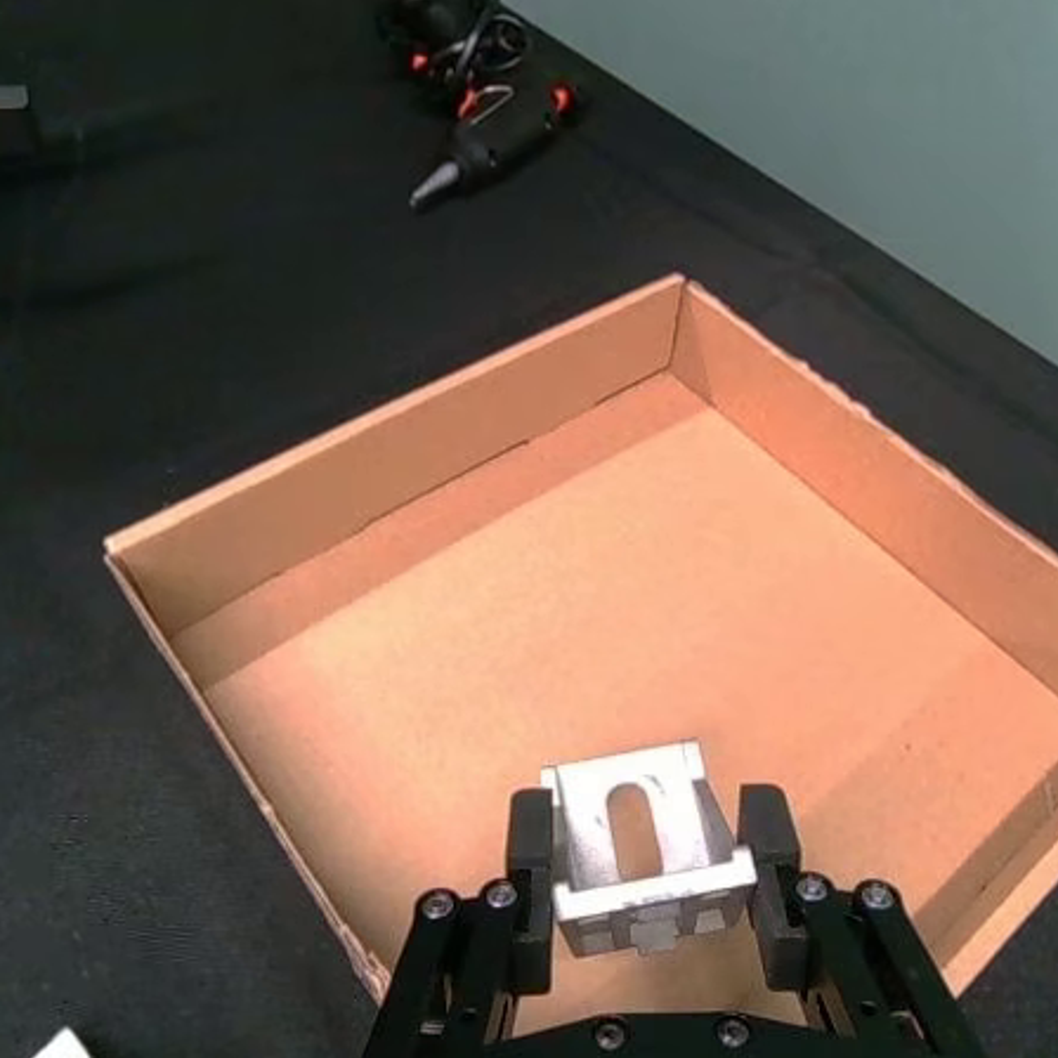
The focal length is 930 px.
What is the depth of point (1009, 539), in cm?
26.1
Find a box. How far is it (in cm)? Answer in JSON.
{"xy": [629, 534], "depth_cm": 29.4}
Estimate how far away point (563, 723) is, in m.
0.251
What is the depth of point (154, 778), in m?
0.232
